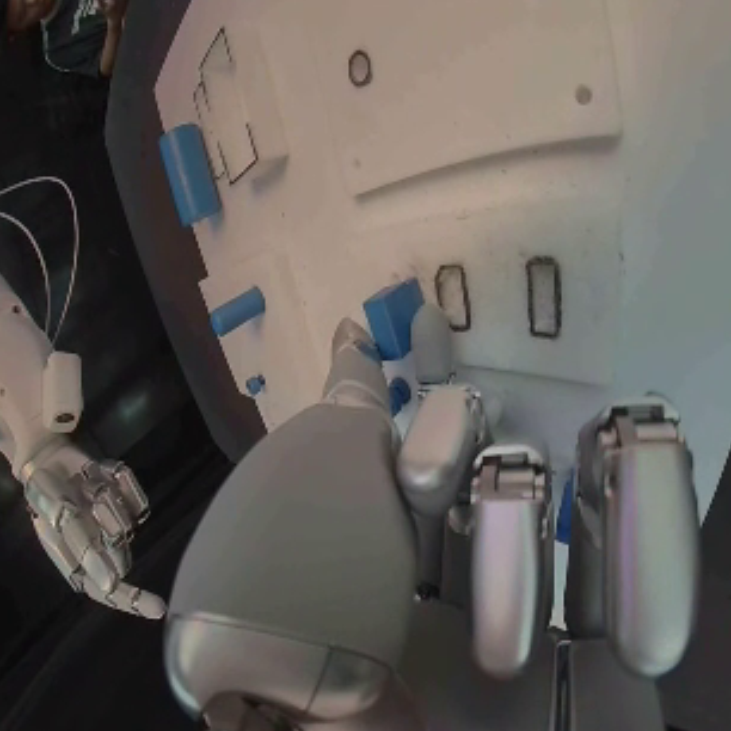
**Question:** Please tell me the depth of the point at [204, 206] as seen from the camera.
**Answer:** ~21.9 centimetres

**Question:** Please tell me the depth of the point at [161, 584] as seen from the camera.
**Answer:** ~83.6 centimetres

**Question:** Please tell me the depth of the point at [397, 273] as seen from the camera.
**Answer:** ~14.4 centimetres

